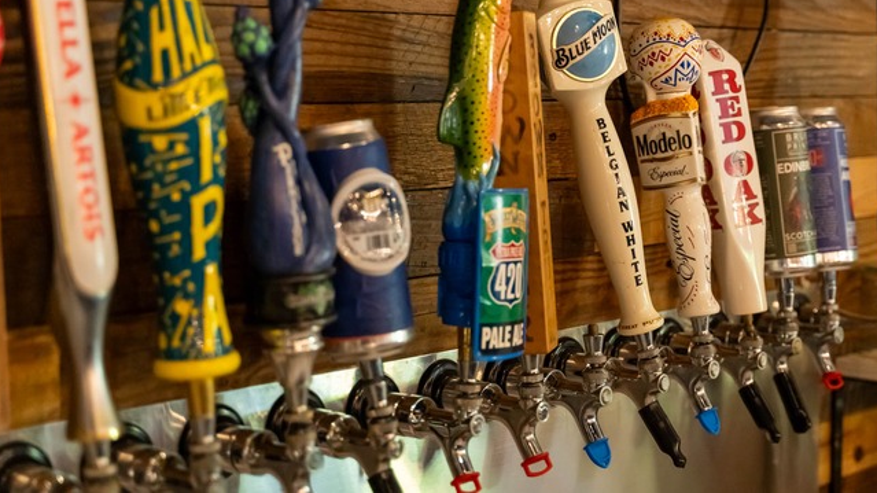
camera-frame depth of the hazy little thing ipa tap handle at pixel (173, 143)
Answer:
3.8 feet
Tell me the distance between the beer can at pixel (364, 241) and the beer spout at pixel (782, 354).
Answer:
1.6 feet
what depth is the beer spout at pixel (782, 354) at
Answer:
5.2 feet
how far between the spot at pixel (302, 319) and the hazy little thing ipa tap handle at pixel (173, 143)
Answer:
0.5 feet
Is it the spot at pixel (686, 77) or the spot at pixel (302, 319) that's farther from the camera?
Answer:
the spot at pixel (686, 77)
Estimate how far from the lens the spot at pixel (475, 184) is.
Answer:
4.3 feet
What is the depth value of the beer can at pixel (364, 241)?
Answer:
4.0 feet
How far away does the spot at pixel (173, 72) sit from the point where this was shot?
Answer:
3.8 feet
